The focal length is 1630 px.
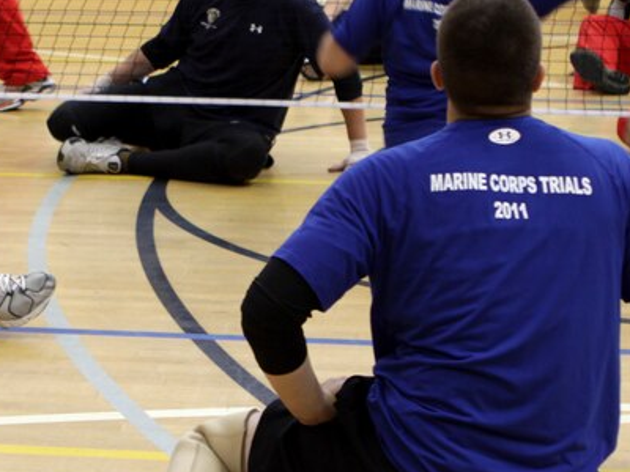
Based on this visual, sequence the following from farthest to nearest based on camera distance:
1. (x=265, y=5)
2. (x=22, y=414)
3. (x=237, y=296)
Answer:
(x=265, y=5) > (x=237, y=296) > (x=22, y=414)

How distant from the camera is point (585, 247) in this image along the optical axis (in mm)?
3654

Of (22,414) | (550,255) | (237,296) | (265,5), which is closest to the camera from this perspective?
(550,255)

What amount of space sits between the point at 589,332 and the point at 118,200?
4042 millimetres

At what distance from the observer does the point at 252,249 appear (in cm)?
672

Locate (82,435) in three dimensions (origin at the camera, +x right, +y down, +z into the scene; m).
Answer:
(-0.67, 0.58, 4.73)

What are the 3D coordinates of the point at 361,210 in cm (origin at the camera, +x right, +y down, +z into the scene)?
(10, -6, 362)

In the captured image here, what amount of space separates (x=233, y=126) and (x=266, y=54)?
0.41 metres

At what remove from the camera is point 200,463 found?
13.4 ft

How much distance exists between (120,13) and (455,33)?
378 inches

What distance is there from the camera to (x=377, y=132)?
9.02m

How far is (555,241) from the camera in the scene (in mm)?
3627

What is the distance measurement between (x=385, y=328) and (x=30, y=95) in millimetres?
5131

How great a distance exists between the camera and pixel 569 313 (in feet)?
12.0

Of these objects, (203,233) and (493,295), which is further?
(203,233)

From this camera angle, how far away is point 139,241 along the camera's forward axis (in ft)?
22.3

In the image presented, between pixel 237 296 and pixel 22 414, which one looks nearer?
pixel 22 414

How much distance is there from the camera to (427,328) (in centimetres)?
372

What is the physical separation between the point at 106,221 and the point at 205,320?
57.0 inches

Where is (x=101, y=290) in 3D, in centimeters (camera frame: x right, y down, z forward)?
(-80, 21, 612)

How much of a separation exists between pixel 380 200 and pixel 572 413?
0.65m

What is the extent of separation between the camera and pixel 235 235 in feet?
22.7

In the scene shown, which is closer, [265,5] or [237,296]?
[237,296]
